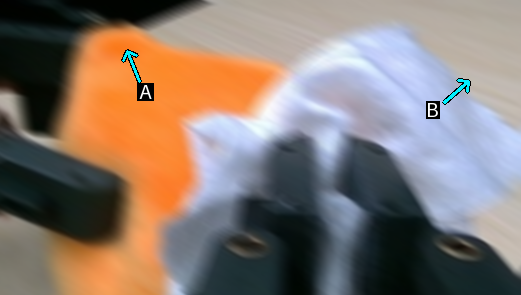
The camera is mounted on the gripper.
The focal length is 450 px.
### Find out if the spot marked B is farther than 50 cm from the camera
no

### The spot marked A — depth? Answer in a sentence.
I'd estimate 16.7 cm.

